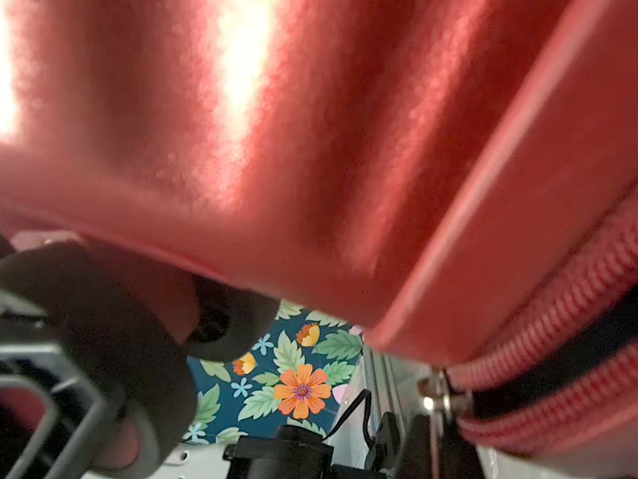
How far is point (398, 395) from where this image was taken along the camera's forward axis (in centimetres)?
52.5

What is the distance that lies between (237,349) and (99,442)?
0.039 m

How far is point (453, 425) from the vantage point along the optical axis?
0.278 feet

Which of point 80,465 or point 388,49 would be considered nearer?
point 388,49

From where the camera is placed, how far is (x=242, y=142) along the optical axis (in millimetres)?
59

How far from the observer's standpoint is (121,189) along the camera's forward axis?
69mm

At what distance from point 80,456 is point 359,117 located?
9.3 cm

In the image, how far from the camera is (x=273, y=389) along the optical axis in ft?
2.578

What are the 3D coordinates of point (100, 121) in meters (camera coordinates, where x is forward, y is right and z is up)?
(0.062, -0.026, 0.014)

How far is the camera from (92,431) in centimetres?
10.7

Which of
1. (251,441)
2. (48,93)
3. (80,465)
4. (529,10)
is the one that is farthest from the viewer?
(251,441)

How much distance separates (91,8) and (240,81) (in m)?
0.017

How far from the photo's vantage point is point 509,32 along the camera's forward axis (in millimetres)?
41

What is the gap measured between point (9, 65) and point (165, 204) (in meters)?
0.022

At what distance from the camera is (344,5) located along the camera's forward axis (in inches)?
1.79

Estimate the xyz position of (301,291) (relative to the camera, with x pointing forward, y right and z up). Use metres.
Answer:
(0.079, -0.002, -0.008)

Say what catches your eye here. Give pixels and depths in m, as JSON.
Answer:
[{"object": "metal zipper slider", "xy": [433, 397], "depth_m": 0.091}]

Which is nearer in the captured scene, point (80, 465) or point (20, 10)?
point (20, 10)
